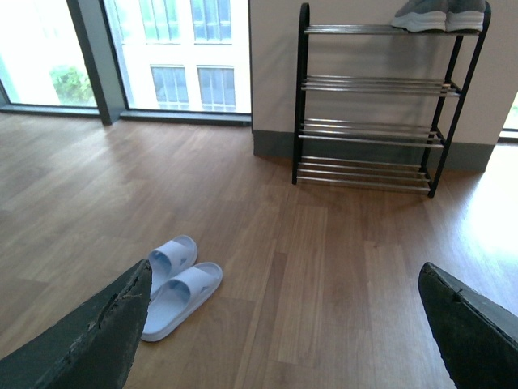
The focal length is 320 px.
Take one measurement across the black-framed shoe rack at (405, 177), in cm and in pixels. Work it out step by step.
Actual size ≈ 49.3 cm
Edges: (296, 92), (464, 100)
Size in pixels = sqrt((464 - 296)^2 + (100 - 92)^2) = 168 px
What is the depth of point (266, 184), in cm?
119.6
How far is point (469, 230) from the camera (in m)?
0.955
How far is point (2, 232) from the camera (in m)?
0.966
